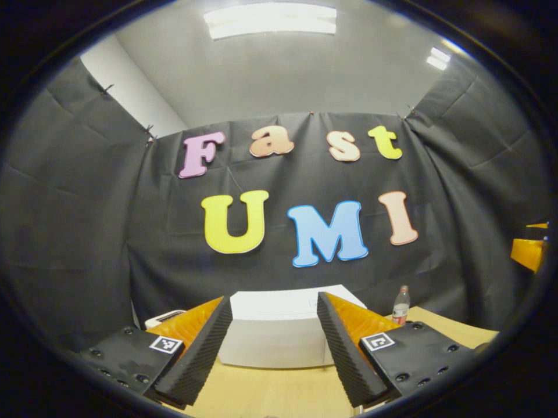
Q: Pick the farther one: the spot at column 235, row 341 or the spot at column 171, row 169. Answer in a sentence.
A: When the spot at column 235, row 341 and the spot at column 171, row 169 are compared by camera distance, the farther is the spot at column 171, row 169.
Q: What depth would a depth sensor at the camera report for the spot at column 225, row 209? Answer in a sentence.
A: The camera depth at the spot at column 225, row 209 is 35.3 in.
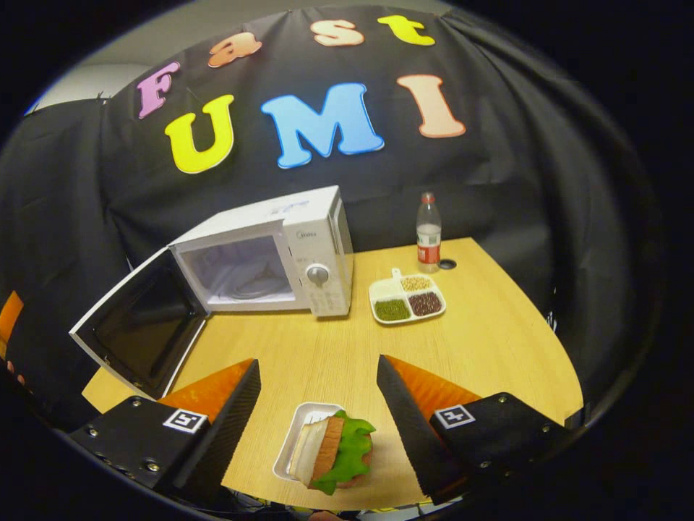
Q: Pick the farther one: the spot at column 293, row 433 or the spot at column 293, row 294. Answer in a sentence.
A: When the spot at column 293, row 433 and the spot at column 293, row 294 are compared by camera distance, the farther is the spot at column 293, row 294.
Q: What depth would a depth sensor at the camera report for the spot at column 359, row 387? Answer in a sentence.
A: The camera depth at the spot at column 359, row 387 is 12.5 in.
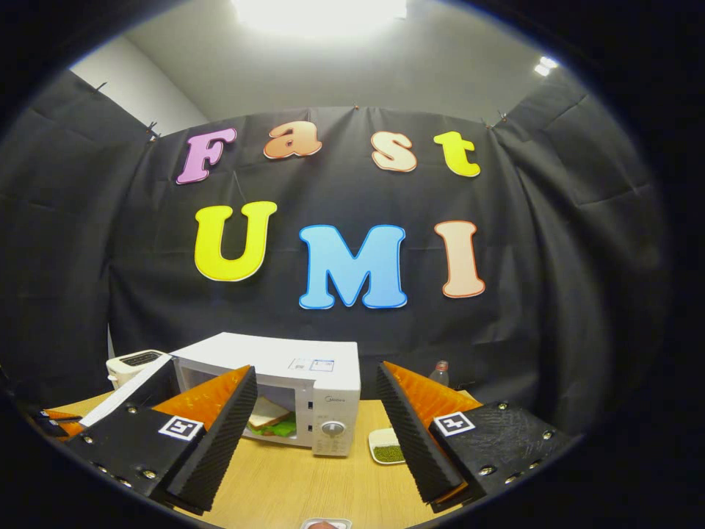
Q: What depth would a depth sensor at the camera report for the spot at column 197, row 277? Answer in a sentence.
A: The camera depth at the spot at column 197, row 277 is 28.4 in.
